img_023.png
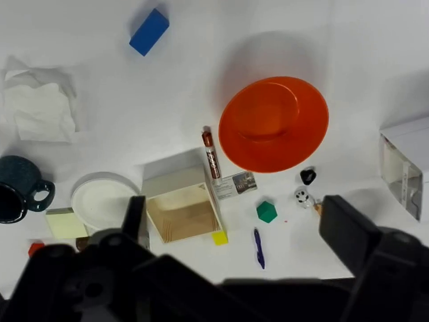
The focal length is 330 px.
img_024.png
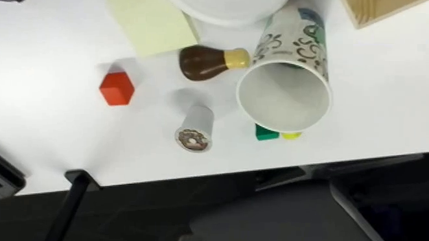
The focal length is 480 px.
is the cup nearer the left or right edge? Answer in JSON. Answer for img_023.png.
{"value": "left"}
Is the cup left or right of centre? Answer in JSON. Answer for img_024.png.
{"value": "right"}
